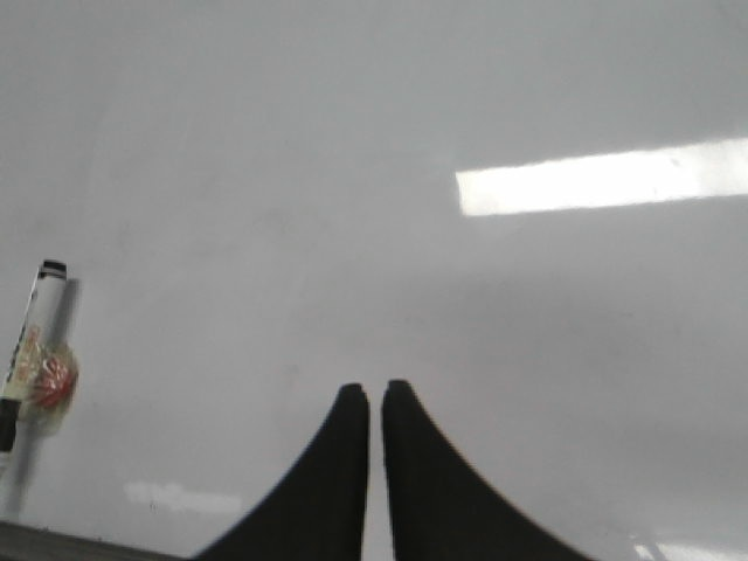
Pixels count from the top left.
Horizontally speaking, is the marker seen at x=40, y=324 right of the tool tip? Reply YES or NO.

NO.

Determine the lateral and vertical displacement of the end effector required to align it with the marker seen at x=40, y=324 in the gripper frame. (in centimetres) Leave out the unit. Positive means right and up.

-19.7, -8.0

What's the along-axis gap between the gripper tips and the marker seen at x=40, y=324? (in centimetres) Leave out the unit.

21.1

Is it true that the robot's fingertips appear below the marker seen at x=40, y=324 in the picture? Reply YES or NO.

YES.

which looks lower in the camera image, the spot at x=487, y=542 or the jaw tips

The spot at x=487, y=542.

